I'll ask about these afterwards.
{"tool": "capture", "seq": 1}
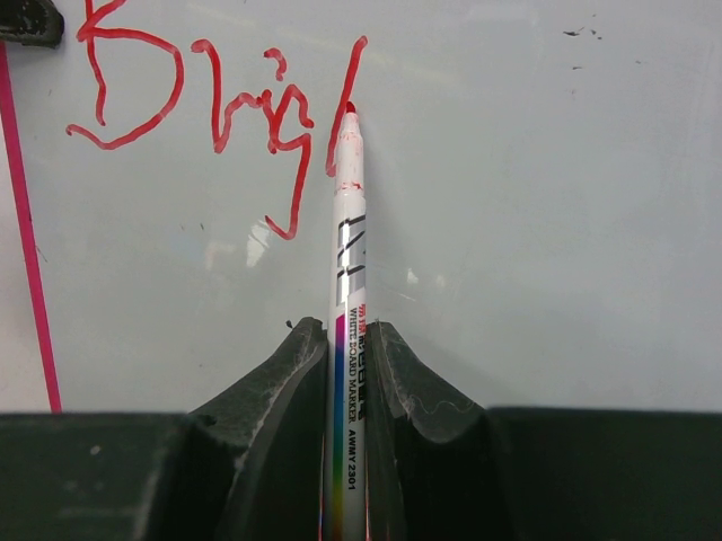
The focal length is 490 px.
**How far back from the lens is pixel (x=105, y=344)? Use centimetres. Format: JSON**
{"value_cm": 21.9}

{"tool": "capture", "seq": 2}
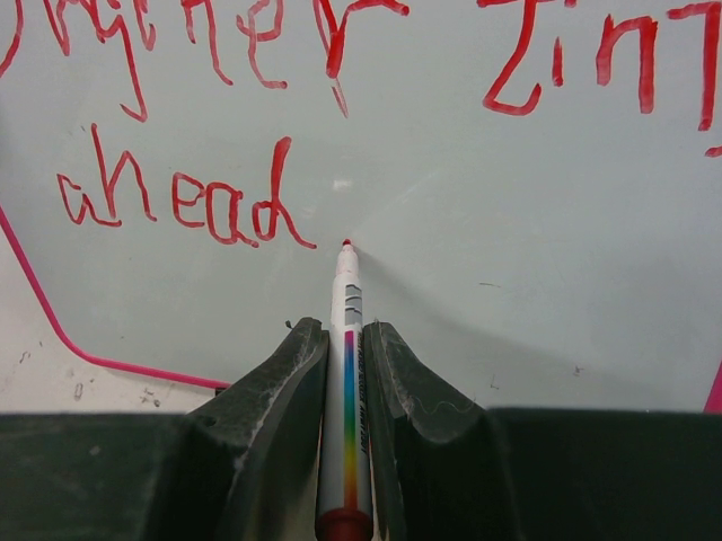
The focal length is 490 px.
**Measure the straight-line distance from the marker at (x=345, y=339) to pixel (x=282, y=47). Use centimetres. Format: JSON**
{"value_cm": 10.3}

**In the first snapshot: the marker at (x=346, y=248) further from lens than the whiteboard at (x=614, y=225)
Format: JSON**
{"value": false}

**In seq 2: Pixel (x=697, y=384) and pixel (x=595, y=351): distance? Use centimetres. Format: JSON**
{"value_cm": 3.6}

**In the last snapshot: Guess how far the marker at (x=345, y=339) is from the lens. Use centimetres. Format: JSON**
{"value_cm": 13.1}

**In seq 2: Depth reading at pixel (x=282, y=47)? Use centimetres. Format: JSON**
{"value_cm": 16.6}

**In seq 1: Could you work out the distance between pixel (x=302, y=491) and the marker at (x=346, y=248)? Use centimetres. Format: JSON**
{"value_cm": 6.8}

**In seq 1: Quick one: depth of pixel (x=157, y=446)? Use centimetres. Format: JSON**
{"value_cm": 3.1}

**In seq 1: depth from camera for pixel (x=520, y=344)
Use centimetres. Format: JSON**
{"value_cm": 17.8}

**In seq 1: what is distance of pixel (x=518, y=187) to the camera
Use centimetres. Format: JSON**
{"value_cm": 15.7}

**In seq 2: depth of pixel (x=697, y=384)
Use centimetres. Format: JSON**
{"value_cm": 17.5}

